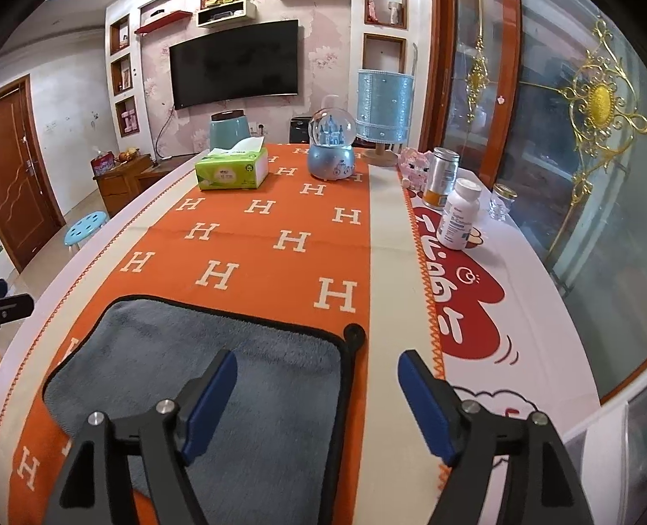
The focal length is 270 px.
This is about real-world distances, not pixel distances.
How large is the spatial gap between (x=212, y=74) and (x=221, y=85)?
0.135 meters

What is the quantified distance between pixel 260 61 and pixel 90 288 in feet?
6.419

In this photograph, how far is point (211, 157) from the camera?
0.481 meters

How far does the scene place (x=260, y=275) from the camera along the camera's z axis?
30.8 centimetres

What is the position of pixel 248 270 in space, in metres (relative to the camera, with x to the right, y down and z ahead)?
(-0.092, 0.009, 0.315)

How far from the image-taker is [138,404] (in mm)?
166

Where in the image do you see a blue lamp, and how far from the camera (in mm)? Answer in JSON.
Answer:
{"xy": [383, 112], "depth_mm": 530}

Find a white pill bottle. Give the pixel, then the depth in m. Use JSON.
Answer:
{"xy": [460, 215], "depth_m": 0.332}

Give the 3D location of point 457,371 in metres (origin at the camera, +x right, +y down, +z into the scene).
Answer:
(0.131, 0.103, 0.215)

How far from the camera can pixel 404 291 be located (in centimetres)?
29.4

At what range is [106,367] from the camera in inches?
7.16

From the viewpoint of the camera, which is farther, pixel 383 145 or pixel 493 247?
pixel 383 145

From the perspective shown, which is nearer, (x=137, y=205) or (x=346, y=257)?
(x=346, y=257)

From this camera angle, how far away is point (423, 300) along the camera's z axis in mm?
284

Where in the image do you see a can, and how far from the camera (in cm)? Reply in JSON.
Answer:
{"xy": [441, 176], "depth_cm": 43.1}

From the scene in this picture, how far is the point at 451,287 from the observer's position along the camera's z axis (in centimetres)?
30.6

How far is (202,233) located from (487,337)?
414 millimetres

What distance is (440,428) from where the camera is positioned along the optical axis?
0.065 metres

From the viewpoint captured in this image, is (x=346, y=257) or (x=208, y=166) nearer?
(x=346, y=257)

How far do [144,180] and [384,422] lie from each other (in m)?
2.490
